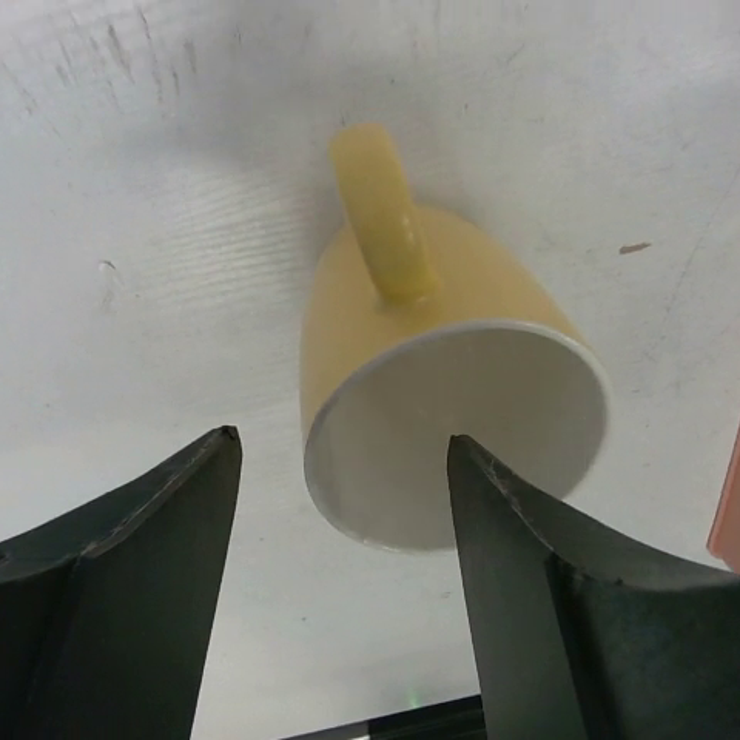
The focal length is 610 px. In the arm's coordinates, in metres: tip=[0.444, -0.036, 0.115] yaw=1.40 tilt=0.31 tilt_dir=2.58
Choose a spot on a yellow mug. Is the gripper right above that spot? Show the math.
Yellow mug: at (427, 301)
Spot straight below the gripper: (338, 431)
Gap right in the picture ≈ 0.021 m
Gap up in the picture ≈ 0.035 m
Picture right, in the arm's axes = (cos(yaw), sin(yaw)) = (cos(1.40), sin(1.40)) = (0.170, 0.985)
Picture up, in the arm's axes = (-sin(yaw), cos(yaw)) = (-0.985, 0.170)
Move = gap right × picture right + gap up × picture up = 0.021 × (0.170, 0.985) + 0.035 × (-0.985, 0.170) = (-0.031, 0.027) m
Target = tip + move = (0.444, -0.036) + (-0.031, 0.027) = (0.413, -0.009) m
Distance to move = √((-0.031)² + 0.027²) = 0.041 m
Lined up (within 0.02 m)? 0.041 ≥ 0.02, so no
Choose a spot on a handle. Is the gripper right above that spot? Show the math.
Handle: at (372, 184)
Spot straight below the gripper: (338, 431)
Gap right in the picture ≈ 0.009 m
Gap up in the picture ≈ 0.060 m
Picture right, in the arm's axes = (cos(yaw), sin(yaw)) = (cos(1.40), sin(1.40)) = (0.170, 0.985)
Picture up, in the arm's axes = (-sin(yaw), cos(yaw)) = (-0.985, 0.170)
Move = gap right × picture right + gap up × picture up = 0.009 × (0.170, 0.985) + 0.060 × (-0.985, 0.170) = (-0.058, 0.019) m
Target = tip + move = (0.444, -0.036) + (-0.058, 0.019) = (0.386, -0.017) m
Distance to move = √((-0.058)² + 0.019²) = 0.061 m
Lined up (within 0.02 m)? 0.061 ≥ 0.02, so no
